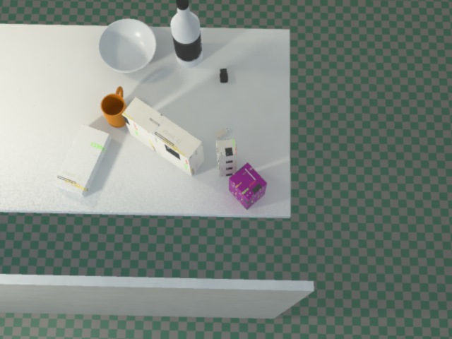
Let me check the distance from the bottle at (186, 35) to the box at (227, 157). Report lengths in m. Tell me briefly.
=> That's roughly 0.34 m.
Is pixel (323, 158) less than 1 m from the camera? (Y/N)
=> N.
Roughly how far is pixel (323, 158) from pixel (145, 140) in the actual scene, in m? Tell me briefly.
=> The distance is about 1.07 m.
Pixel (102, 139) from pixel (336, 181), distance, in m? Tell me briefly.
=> Just about 1.15 m.
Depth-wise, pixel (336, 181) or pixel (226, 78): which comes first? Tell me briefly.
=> pixel (226, 78)
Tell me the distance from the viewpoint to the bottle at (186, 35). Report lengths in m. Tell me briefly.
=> 1.67 m from the camera.
